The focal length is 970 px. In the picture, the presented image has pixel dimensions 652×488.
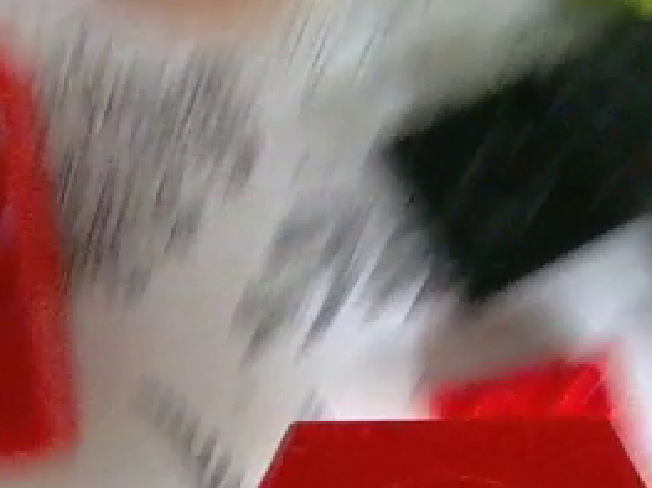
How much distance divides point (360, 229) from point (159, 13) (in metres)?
0.053

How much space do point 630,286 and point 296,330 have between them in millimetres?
61

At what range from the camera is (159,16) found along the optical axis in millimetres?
176

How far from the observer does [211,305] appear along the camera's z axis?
0.171 m

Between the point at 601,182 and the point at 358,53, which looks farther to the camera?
the point at 358,53

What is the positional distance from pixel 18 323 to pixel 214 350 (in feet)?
0.114

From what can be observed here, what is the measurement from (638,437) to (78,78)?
0.118m

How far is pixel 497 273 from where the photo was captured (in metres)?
0.150

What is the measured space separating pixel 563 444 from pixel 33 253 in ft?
0.306

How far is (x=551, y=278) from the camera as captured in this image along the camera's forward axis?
0.172 meters

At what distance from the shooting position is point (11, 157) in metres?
0.150

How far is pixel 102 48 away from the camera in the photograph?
0.574 feet

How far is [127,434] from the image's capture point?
0.169m

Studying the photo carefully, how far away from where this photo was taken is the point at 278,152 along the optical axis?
0.174m

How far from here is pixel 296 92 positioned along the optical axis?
175mm

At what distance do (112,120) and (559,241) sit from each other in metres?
0.080

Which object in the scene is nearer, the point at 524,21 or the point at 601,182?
the point at 601,182

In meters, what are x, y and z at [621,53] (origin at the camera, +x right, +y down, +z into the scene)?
(0.049, -0.031, 0.154)

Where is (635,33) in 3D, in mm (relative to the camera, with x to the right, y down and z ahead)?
(51, -35, 155)

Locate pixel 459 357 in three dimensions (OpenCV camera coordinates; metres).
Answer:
(0.024, 0.020, 0.171)
